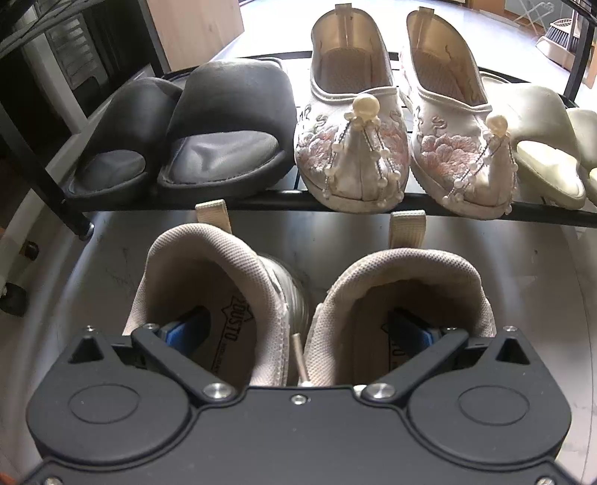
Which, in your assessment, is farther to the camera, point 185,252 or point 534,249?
point 534,249

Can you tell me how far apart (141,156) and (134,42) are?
36.0 centimetres

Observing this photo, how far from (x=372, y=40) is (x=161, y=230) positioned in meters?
0.27

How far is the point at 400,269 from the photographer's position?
0.09m

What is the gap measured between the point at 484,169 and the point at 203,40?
65.0 centimetres

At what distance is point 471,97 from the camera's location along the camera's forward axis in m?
0.17

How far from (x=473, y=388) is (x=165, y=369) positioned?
78 millimetres

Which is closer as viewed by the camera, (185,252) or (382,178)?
(185,252)

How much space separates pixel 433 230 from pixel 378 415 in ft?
0.66

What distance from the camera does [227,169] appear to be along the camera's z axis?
190 mm

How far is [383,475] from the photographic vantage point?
3.4 centimetres

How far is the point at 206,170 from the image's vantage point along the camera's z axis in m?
0.19

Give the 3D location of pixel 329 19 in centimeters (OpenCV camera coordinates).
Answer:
(2.7, -21.7, 19.6)

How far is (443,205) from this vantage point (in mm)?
155

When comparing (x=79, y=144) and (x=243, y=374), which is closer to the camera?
(x=243, y=374)

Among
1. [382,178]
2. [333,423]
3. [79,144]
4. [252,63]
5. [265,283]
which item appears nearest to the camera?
[333,423]

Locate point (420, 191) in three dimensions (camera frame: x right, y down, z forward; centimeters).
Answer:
(8.2, -4.0, 17.6)

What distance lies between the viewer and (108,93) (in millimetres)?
323

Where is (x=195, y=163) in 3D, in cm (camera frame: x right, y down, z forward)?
(-8.1, -6.7, 19.8)

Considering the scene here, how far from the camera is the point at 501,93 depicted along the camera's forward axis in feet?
0.59

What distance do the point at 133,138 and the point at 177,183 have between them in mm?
69

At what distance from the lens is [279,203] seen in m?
0.19

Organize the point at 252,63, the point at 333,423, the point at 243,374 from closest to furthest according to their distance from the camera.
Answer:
the point at 333,423
the point at 243,374
the point at 252,63
